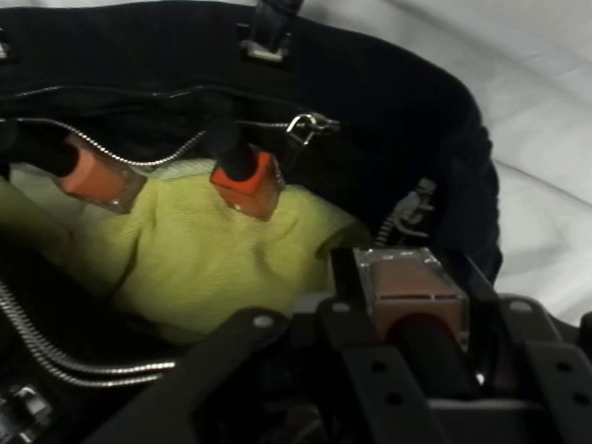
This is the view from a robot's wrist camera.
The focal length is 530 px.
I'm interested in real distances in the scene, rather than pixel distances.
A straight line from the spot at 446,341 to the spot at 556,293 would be 0.230 metres long.
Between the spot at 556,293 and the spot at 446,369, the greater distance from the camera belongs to the spot at 556,293.
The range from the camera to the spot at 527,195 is 0.304 metres.
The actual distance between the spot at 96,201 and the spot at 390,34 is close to 0.184 metres.
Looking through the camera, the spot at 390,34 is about 0.283 metres away.
